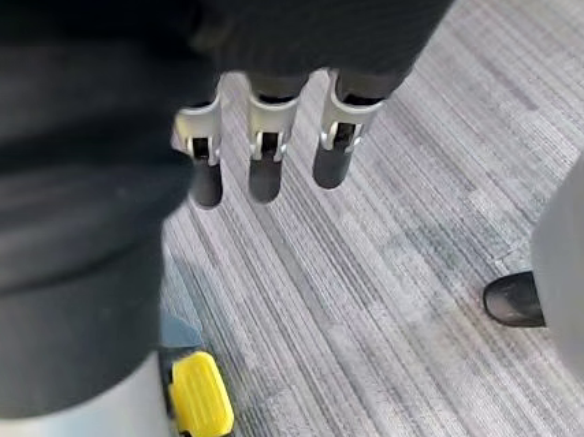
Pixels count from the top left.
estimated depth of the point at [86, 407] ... 6.0 centimetres
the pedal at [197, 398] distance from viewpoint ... 58.7 centimetres
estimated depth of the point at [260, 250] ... 67.0 centimetres
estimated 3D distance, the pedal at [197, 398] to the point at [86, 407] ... 58.6 centimetres
